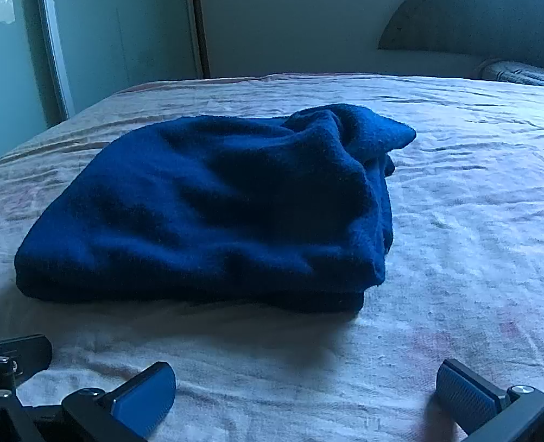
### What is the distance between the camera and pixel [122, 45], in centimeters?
120.1 cm.

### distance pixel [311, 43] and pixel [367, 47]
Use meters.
0.222 m.

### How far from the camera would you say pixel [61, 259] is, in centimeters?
19.4 cm.

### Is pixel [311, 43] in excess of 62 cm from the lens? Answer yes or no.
Yes.

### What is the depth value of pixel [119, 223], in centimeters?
22.0 cm.

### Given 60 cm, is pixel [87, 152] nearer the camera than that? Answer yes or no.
Yes.

